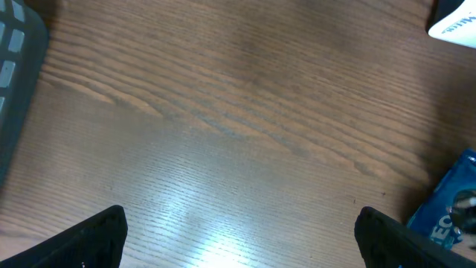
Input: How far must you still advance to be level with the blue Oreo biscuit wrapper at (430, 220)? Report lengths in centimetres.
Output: 14.0 cm
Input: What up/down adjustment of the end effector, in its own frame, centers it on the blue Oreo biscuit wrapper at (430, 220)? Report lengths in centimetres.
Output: down by 14.4 cm
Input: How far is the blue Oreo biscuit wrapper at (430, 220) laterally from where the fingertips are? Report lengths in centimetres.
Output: right by 22.6 cm
